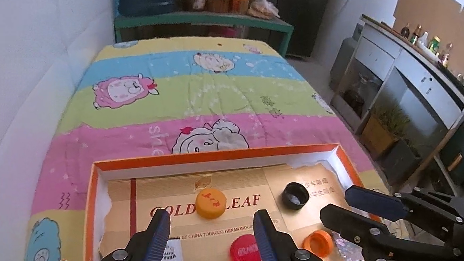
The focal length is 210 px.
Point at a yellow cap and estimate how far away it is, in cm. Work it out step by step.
Pixel: (210, 204)
Endpoints: (195, 203), (226, 203)
Apparent size = 226 - 195 = 31 px
True size ≈ 2.9 cm
Depth = focal length × true size / apparent size = 210 × 2.9 / 31 = 19.6 cm
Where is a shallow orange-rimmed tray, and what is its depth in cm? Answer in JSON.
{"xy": [348, 162], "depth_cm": 23.2}
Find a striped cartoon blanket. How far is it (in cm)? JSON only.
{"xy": [183, 97], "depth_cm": 32.3}
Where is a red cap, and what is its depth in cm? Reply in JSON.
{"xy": [244, 250], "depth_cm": 16.4}
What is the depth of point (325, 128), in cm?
32.2
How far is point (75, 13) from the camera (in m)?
0.284
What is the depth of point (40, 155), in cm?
21.3
